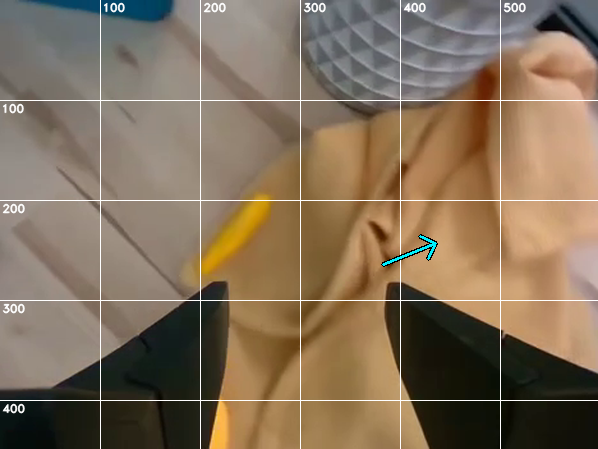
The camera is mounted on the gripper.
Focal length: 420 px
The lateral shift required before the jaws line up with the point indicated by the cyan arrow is 8.5 cm right.
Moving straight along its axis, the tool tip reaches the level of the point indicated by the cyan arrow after 14.1 cm.
